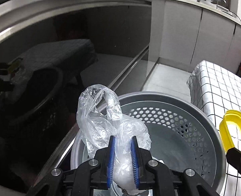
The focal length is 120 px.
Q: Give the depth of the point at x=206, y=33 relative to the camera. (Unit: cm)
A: 80.8 cm.
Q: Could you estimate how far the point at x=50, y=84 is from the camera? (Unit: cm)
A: 19.5 cm from the camera.
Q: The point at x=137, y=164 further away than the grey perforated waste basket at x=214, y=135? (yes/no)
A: No.
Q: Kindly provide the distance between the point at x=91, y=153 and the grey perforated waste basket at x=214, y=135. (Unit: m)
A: That's roughly 0.214 m.
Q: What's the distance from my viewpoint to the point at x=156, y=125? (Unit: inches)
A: 11.6 in, roughly.
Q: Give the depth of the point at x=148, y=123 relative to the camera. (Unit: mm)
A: 296 mm or so.
